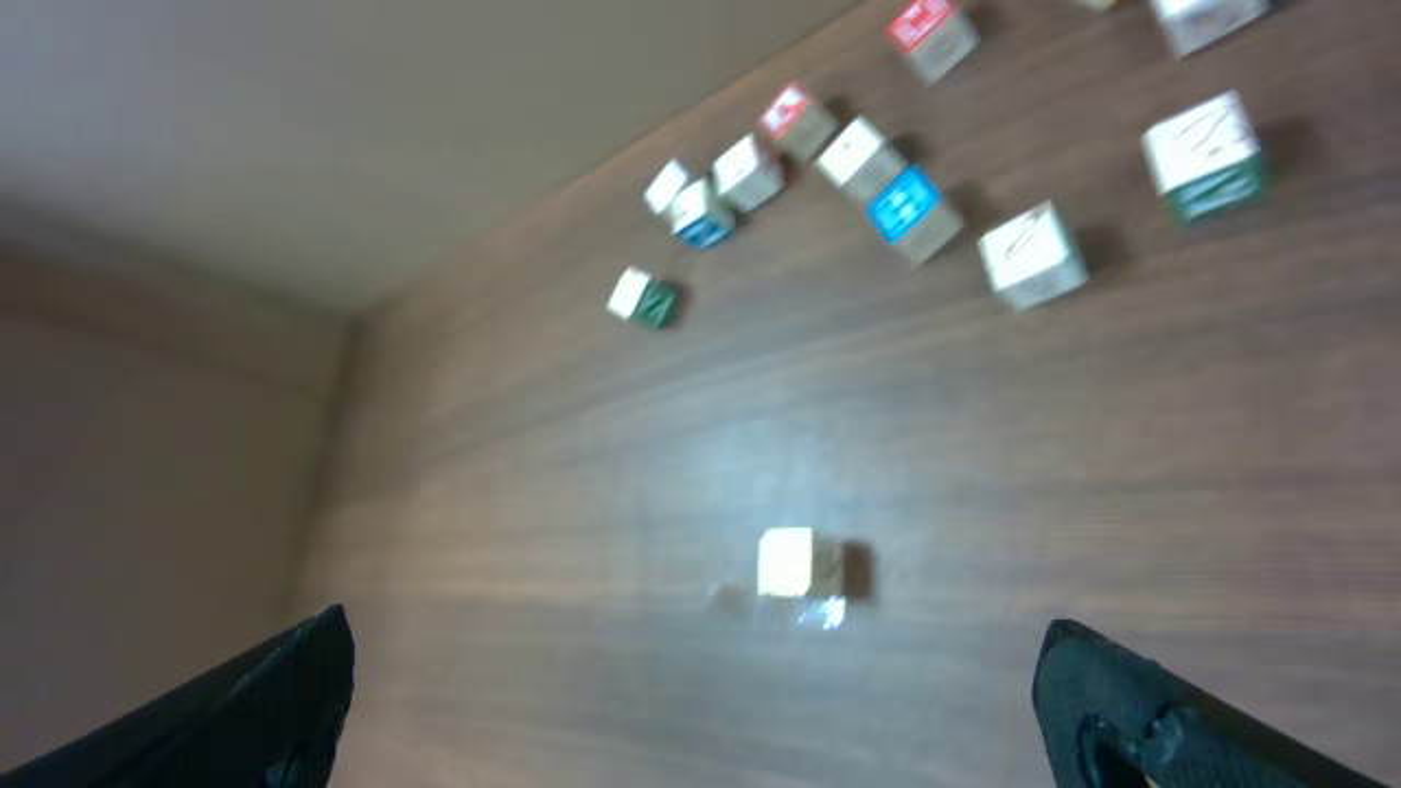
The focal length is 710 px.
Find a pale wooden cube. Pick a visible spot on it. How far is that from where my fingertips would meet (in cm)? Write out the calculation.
Where the fingertips would meet: pixel (692, 652), depth: about 9.5 cm
Pale wooden cube: pixel (747, 167), depth: about 46.0 cm
Forward = object depth - fingertip depth = 46.0 - 9.5 = 36.5 cm
Right of the fingertips: about 3.5 cm
Down from the fingertips: about -18.0 cm
Distance = sqrt(forward^2 + right^2 + down^2) = sqrt(36.5^2 + 3.5^2 + (-18.0)^2) = 40.8 cm
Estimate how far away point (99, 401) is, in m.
0.793
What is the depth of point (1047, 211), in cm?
31.0
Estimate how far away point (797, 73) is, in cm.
49.9
